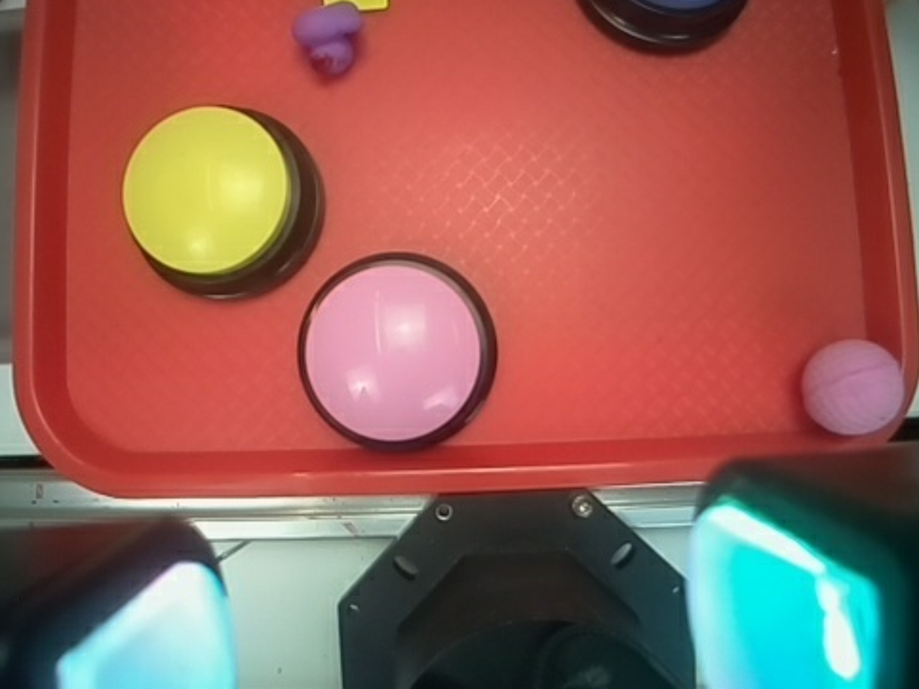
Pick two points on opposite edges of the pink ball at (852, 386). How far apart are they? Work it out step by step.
Actual size ≈ 4.4 cm
Edge pixels: (852, 339), (852, 436)
Apparent size = 436 − 339 = 97 px
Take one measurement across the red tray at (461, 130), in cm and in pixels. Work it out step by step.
Actual size ≈ 43.7 cm
Edge pixels: (18, 180), (904, 180)
Apparent size = 904 − 18 = 886 px
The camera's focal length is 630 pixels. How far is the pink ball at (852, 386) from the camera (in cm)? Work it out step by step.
Depth = focal length × actual size ÷ apparent size = 630 × 4.4 ÷ 97 = 28.6 cm
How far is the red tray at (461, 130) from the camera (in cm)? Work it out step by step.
Depth = focal length × actual size ÷ apparent size = 630 × 43.7 ÷ 886 = 31.1 cm
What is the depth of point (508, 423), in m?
0.302
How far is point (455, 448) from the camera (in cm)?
30.1
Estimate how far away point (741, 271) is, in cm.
30.7
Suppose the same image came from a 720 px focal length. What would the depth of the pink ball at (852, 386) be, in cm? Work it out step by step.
Depth = focal length × actual size ÷ apparent size = 720 × 4.4 ÷ 97 = 32.7 cm
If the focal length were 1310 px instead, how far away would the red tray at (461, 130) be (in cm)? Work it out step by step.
Depth = focal length × actual size ÷ apparent size = 1310 × 43.7 ÷ 886 = 64.6 cm
